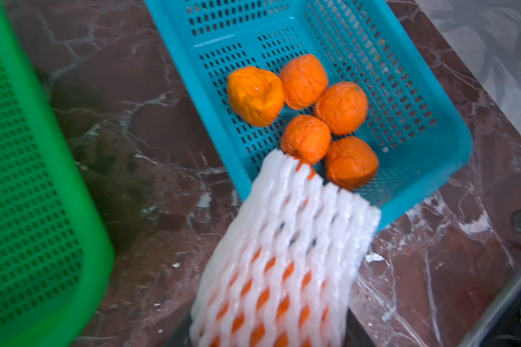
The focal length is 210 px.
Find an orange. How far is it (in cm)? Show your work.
Location: (255, 91)
Edge pixels: (228, 98), (283, 94)
Size in pixels = √((283 − 228)² + (98 − 94)²) = 55 px
Actual size ≈ 7.1 cm
Distance from the camera = focal length × actual size ÷ size in pixels = 210 × 7.1 ÷ 55 = 27.1 cm
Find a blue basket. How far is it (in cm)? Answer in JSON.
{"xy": [221, 33], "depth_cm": 32.3}
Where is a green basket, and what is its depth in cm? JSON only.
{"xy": [40, 249], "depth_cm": 22.6}
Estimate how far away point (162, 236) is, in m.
0.26
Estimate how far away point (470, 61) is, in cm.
47.2
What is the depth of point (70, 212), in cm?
15.9
